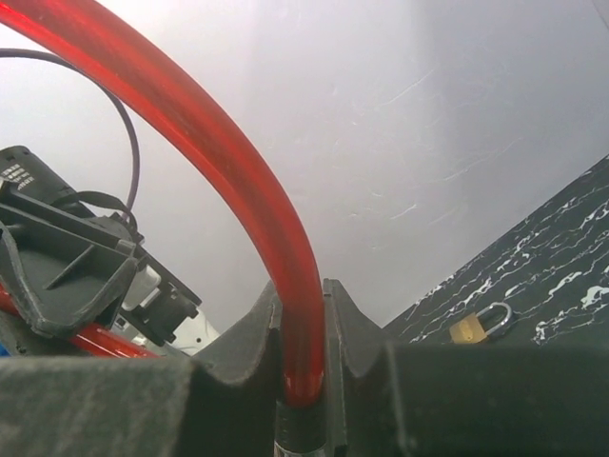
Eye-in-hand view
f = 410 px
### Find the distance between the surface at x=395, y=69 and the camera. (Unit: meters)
0.743 metres.

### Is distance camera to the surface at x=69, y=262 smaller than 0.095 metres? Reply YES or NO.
NO.

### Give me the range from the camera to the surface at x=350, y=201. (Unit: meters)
0.824 metres.

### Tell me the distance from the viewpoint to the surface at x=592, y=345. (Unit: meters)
0.479 metres.

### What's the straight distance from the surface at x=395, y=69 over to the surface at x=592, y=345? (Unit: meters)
0.533 metres.

